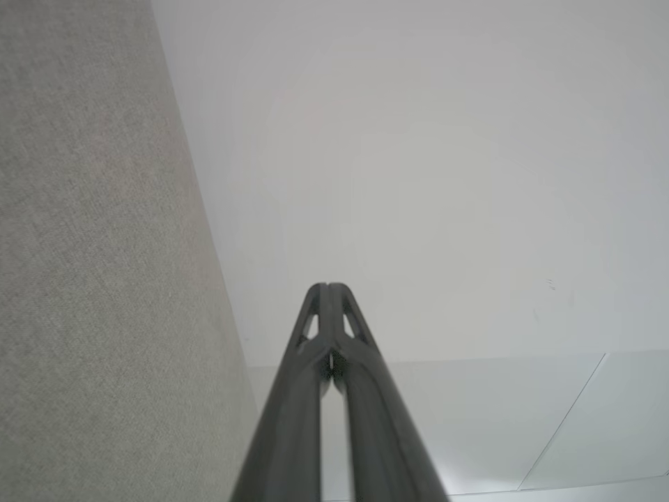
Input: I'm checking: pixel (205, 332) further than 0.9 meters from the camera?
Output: no
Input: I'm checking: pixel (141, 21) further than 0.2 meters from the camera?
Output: yes
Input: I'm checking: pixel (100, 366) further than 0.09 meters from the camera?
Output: yes
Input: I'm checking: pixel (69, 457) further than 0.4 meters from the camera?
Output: no
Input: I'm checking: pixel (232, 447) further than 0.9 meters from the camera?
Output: no
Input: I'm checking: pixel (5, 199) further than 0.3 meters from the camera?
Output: no
